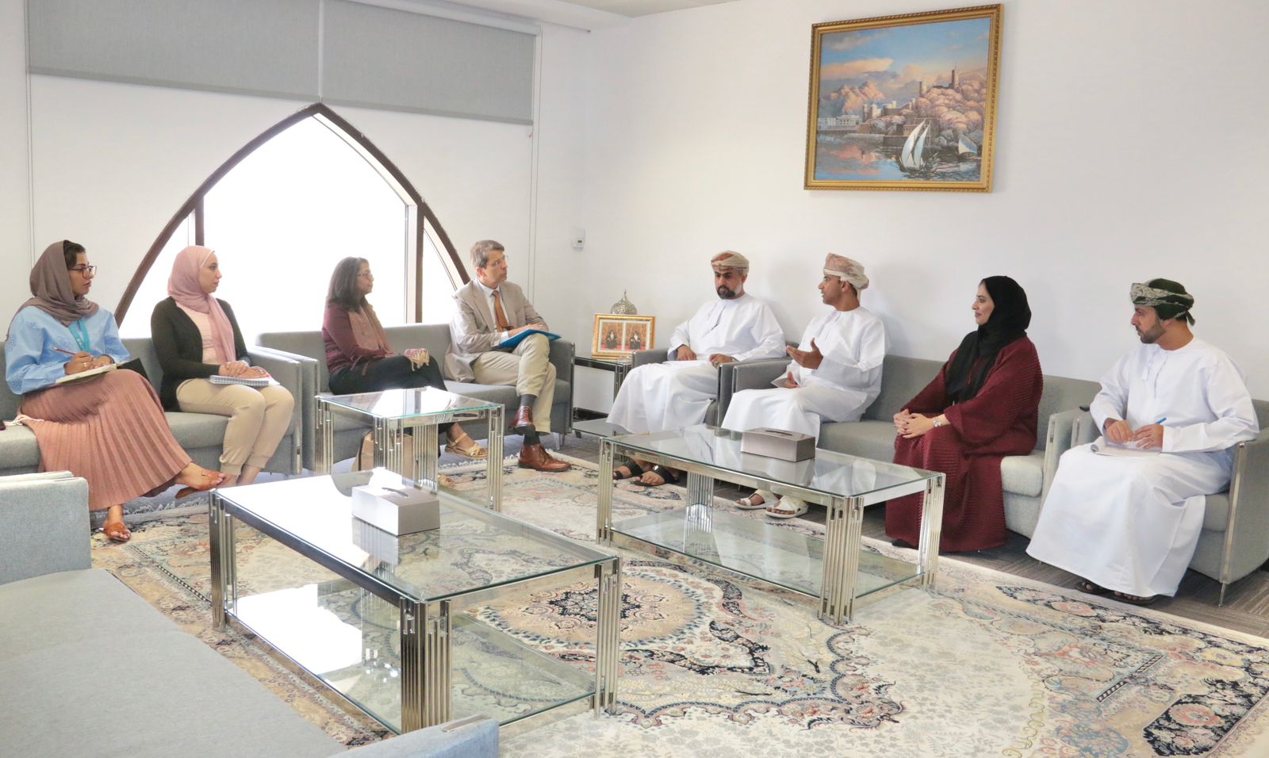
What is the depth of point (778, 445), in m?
4.430
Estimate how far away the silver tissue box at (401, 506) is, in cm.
324.2
